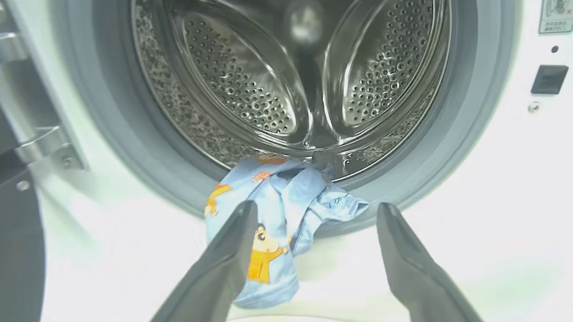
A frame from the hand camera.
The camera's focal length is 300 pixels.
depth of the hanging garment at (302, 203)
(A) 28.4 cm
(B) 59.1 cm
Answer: A
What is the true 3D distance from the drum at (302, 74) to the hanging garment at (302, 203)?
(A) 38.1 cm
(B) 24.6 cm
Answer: A
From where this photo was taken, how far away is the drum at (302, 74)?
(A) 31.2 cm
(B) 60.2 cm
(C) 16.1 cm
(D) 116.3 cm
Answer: B
